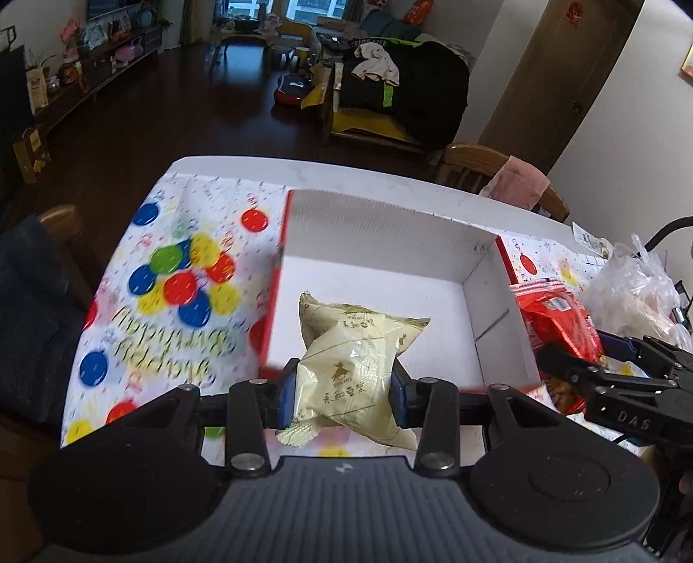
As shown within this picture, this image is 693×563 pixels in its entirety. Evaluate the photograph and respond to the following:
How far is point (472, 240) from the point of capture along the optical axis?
1.332 ft

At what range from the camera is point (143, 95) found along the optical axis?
2040 millimetres

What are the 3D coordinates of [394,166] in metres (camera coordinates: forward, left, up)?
(1.998, -0.336, 0.794)

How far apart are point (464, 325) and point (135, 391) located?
0.419 m

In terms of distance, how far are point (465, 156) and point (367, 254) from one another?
1.891 feet

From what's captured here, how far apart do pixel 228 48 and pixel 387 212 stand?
168.68 inches

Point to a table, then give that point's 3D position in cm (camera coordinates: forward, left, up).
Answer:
(182, 277), at (36.4, 19.7, 1.3)

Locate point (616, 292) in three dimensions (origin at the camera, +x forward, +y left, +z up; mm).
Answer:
(415, -476, -7)

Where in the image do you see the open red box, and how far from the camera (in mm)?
(377, 243), 412 mm

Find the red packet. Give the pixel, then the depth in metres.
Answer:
(559, 321), 0.185 metres

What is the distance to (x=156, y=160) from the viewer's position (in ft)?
5.167

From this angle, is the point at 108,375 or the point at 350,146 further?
the point at 350,146

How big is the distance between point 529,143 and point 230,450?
9.206 feet

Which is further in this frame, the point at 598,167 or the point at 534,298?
the point at 598,167

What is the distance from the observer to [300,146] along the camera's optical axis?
193.5 cm

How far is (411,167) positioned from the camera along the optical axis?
6.712 ft

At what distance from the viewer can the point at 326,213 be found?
37.5 centimetres

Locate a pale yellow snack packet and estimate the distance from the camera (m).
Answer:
(353, 360), 0.131 m

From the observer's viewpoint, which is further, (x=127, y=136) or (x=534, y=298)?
(x=127, y=136)

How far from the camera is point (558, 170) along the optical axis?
108.6 cm

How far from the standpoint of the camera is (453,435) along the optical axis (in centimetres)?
6.9
